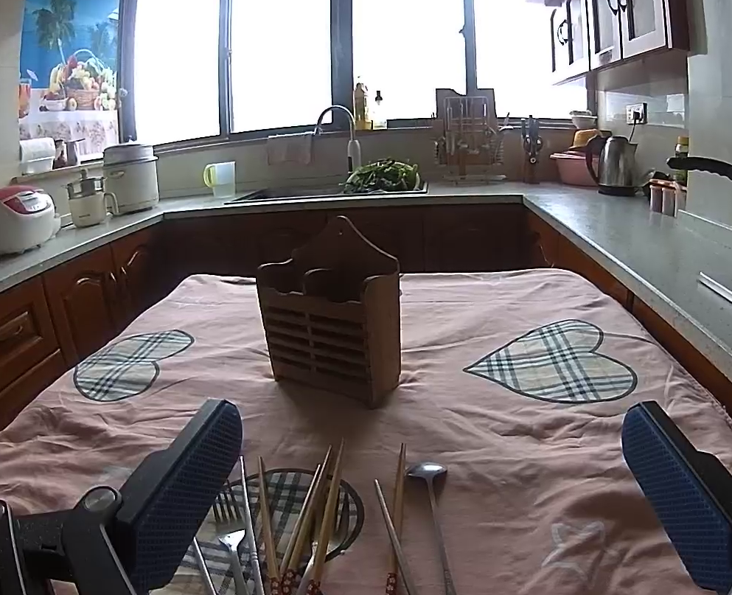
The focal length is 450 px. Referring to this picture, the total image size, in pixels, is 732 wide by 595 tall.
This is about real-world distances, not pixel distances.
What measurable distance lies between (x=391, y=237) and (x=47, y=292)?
3.939 ft

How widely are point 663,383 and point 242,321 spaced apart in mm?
611

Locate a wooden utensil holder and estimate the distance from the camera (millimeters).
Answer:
(332, 326), 466 millimeters

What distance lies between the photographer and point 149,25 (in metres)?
2.181

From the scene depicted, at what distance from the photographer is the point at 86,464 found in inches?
14.88

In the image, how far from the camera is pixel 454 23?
201.5cm

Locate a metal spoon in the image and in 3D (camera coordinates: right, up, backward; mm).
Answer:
[437,545], at (46, -179, -290)

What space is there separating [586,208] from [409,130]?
1.068 meters

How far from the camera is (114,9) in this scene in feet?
6.567

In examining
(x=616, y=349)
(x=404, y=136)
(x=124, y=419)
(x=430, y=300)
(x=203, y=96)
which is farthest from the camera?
(x=203, y=96)

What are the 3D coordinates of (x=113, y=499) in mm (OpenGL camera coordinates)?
(-49, -38, -70)

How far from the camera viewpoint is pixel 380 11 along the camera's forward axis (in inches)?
80.63

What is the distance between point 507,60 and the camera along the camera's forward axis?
2.035m

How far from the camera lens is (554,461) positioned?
341 mm

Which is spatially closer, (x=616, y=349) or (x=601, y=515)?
(x=601, y=515)

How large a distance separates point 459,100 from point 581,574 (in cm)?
189.8

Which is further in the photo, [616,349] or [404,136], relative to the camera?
[404,136]

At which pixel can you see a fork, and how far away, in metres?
(234, 545), 0.300 metres

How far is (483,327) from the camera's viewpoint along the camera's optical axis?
633 mm

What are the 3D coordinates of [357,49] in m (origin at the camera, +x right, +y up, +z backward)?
(-0.081, 1.293, -2.131)
